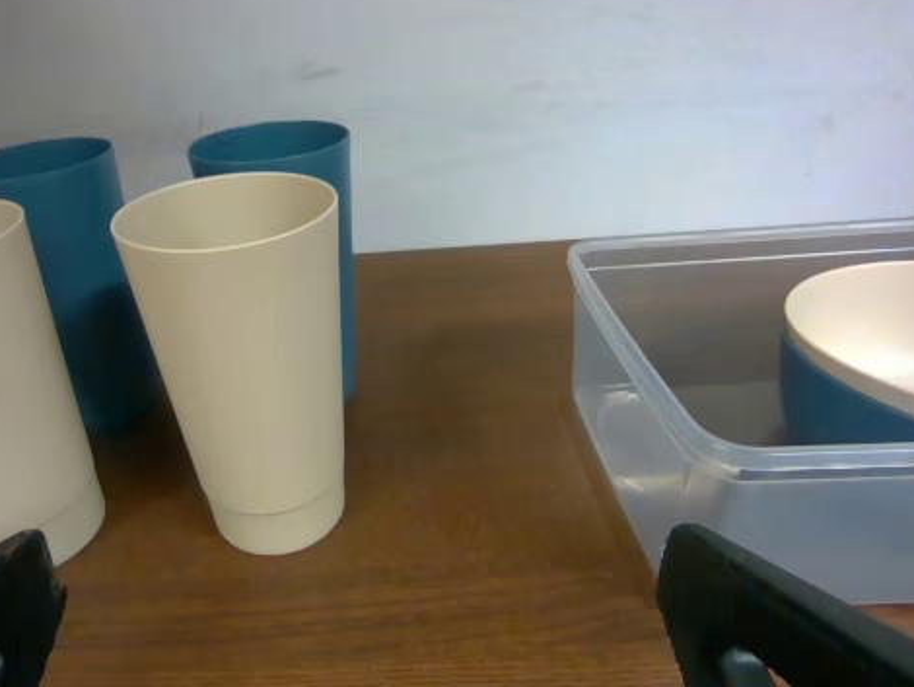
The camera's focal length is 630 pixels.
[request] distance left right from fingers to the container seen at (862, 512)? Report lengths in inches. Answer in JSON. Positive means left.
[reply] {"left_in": -7.0}
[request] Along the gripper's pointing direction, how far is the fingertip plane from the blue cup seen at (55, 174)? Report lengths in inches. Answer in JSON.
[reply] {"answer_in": 10.1}
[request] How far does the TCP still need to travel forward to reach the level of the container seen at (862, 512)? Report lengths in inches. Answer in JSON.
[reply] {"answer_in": 4.1}
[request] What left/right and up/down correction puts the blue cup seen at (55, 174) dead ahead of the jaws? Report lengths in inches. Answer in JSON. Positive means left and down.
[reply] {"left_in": 6.3, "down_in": -0.2}
